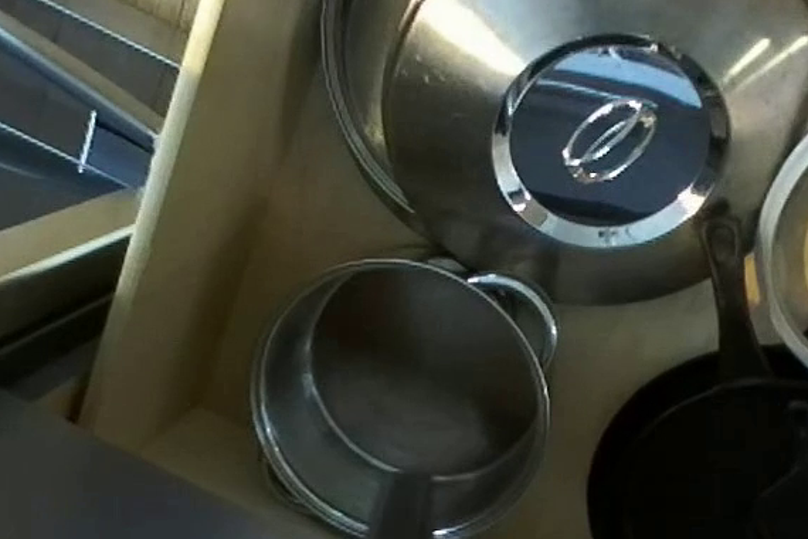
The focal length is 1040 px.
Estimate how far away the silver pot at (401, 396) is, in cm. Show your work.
Physical size ≈ 21.8 cm
Opposite edges: (283, 314), (518, 497)
Size in pixels = √((518 − 283)² + (497 − 314)²) = 298 px
Depth = focal length × physical size ÷ size in pixels = 1040 × 21.8 ÷ 298 = 76.1 cm
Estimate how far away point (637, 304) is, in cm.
77.6
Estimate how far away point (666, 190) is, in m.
0.647
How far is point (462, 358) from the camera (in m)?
0.803
